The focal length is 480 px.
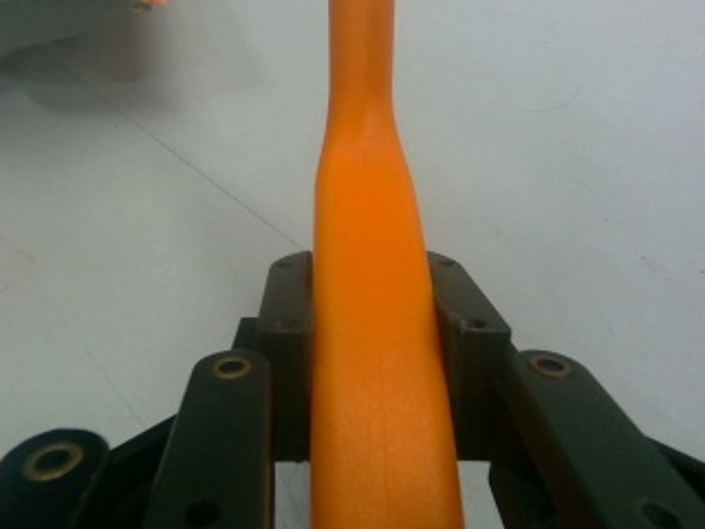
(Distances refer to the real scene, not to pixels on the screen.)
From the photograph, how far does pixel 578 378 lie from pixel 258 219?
6.67 inches

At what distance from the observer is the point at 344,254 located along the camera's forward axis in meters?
0.09

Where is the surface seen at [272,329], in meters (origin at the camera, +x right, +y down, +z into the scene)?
(-0.013, 0.011, 0.077)

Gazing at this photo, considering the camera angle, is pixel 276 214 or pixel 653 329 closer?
pixel 653 329

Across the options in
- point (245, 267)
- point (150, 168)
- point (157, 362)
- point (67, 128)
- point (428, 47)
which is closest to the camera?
point (157, 362)

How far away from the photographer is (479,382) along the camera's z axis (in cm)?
7.9

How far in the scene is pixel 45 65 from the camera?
30.2cm

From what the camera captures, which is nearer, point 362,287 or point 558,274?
point 362,287

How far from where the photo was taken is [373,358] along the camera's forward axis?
8.0 centimetres

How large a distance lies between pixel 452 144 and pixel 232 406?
0.21 m

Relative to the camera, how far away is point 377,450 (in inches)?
2.80

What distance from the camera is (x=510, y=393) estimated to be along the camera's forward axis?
7.2 centimetres

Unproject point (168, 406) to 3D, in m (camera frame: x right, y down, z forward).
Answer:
(-0.066, 0.051, 0.168)

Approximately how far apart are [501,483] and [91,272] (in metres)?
0.19

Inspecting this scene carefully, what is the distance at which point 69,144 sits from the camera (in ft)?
0.83

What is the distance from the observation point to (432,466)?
70 millimetres

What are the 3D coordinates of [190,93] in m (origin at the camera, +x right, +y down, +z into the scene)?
(-0.096, -0.101, 0.276)

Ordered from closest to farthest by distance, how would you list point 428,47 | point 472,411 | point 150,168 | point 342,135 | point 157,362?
point 472,411
point 342,135
point 157,362
point 150,168
point 428,47

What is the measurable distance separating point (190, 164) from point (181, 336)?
99 mm

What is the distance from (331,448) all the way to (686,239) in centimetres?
19.6

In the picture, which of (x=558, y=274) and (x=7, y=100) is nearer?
(x=558, y=274)

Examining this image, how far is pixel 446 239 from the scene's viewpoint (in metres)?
0.21

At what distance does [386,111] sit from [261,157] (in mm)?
127
